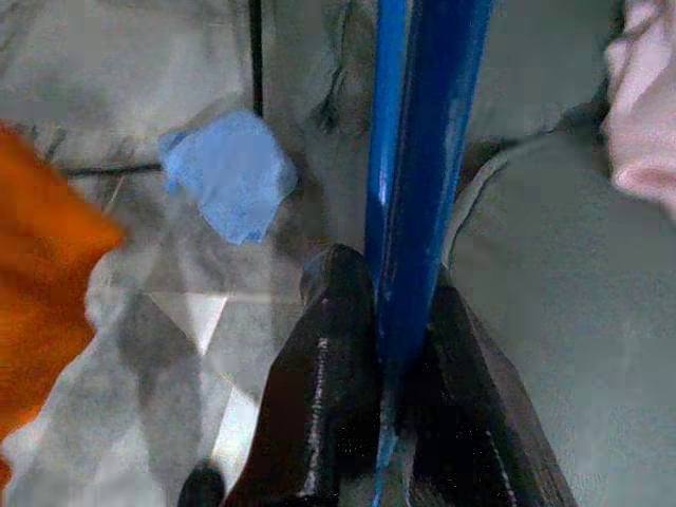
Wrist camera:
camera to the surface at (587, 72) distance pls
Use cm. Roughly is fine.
26 centimeters.
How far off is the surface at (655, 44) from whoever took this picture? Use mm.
273 millimeters.
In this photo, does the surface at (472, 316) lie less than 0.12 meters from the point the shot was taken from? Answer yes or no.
Yes.
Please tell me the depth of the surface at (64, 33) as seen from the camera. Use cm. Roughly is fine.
89 centimeters.
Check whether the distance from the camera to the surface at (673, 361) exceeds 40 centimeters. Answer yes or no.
No.
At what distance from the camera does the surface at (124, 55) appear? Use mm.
888 millimeters.
